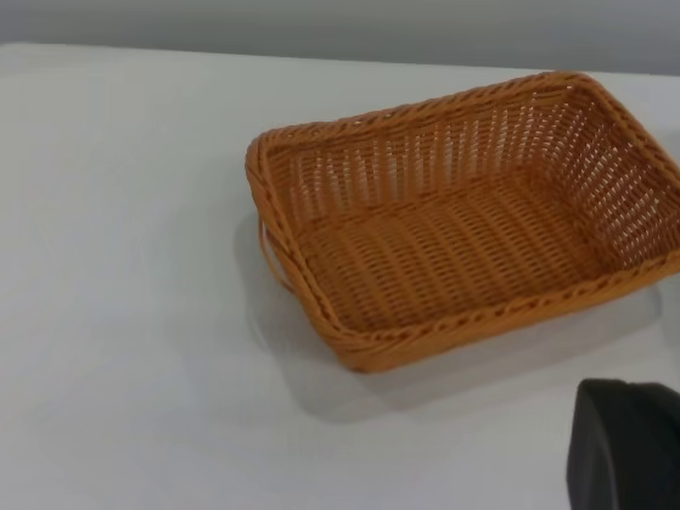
Q: Could you estimate how far the surface at (269,310) is from the camera, in centimetres? Reply in plain English.
A: 55.1 cm or so.
Q: what depth is the surface at (584,123) at
In centimetres, please. Reply in plain English.
A: Looks like 60.9 cm.
Q: i need the depth for the surface at (299,396)
In centimetres, please. Reply in plain English.
A: I'd estimate 51.0 cm.
Q: Let me know the depth of the surface at (267,413). In centimetres, please. Reply in plain English.
A: 50.0 cm or so.
Q: What's the straight distance from the surface at (198,482) over to the surface at (302,318), in centimetres? Reply in plain English.
A: Roughly 14.0 cm in a straight line.
Q: how far between the surface at (269,310) and the surface at (267,413)
In centimetres, please. Reply in plain English.
A: About 8.3 cm.
